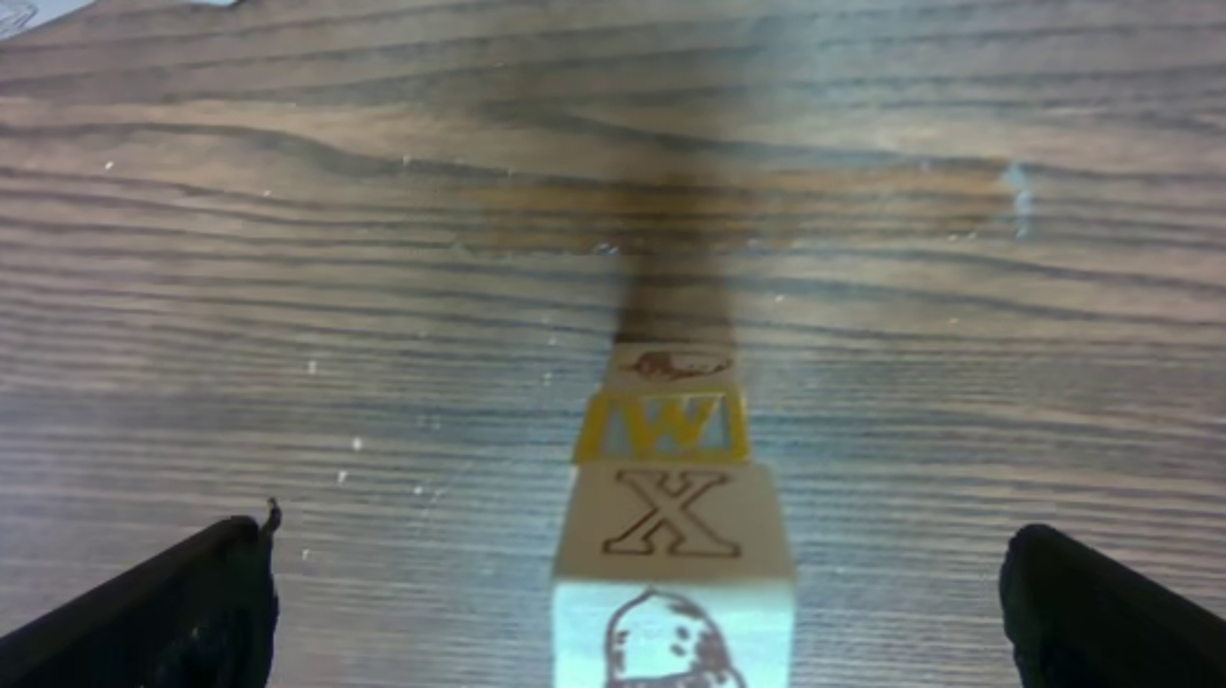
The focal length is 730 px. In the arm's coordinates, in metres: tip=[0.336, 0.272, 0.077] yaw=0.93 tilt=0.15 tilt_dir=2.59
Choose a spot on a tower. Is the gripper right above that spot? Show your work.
Tower: at (666, 509)
Spot straight below the gripper: (653, 559)
Error right in the picture ≈ 0.002 m
Error up in the picture ≈ 0.001 m
Picture right, in the arm's axes = (cos(yaw), sin(yaw)) = (cos(0.93), sin(0.93)) = (0.598, 0.802)
Picture up, in the arm's axes = (-sin(yaw), cos(yaw)) = (-0.802, 0.598)
Move = error right · picture right + error up · picture up = 0.002 · (0.598, 0.802) + 0.001 · (-0.802, 0.598) = (0.000, 0.002) m
Goal = tip + move = (0.336, 0.272) + (0.000, 0.002) = (0.336, 0.274) m
Distance to move = √(0.000² + 0.002²) = 0.002 m
Lined up (within 0.02 m)? 0.002 < 0.02, so yes
